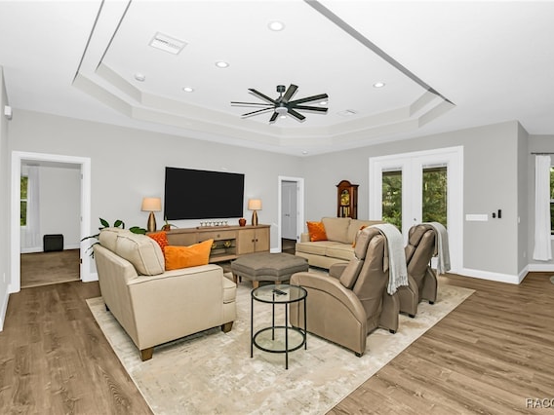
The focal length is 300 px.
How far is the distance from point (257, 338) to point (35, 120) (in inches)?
179

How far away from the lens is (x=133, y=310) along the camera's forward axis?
96.0 inches

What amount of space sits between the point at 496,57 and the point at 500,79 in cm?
61

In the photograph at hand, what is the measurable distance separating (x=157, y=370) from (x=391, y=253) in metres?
2.10

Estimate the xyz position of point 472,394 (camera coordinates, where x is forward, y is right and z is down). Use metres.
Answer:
(2.06, 1.35, 1.29)

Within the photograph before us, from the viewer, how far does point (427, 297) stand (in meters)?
3.90

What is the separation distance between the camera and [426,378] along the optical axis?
2.24 metres

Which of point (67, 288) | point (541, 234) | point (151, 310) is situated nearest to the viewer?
point (151, 310)

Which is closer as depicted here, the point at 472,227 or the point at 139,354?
the point at 139,354

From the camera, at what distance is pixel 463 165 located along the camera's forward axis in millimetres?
5421

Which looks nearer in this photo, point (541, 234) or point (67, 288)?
point (67, 288)

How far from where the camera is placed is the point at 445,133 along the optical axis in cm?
565

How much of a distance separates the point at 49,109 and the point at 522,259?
7.99 meters

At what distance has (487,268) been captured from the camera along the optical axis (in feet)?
16.9

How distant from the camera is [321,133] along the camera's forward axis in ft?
22.5

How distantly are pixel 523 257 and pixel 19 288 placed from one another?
8.14 metres

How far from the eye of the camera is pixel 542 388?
2.11 metres

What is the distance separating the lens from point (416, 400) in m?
1.99

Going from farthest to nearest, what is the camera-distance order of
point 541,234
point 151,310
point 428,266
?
1. point 541,234
2. point 428,266
3. point 151,310

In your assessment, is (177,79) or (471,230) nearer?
(177,79)

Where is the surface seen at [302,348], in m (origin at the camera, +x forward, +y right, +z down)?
(2.69, 0.23, 1.25)

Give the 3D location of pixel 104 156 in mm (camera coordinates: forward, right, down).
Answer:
(5241, -2917, -870)

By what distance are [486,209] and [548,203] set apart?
163 cm
